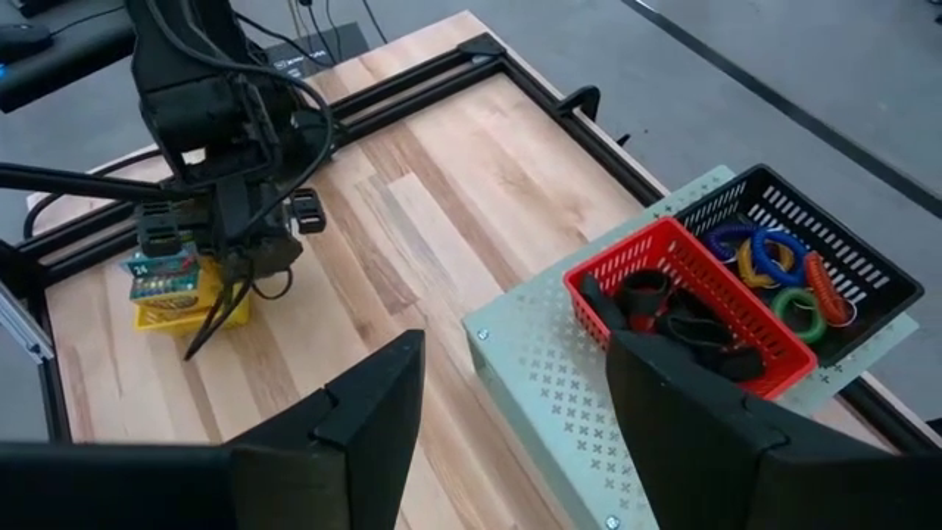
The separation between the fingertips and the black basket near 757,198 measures 41.7 centimetres.
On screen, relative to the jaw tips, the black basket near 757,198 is higher.
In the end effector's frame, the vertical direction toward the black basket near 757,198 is down.
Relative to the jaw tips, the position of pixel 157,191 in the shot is higher.
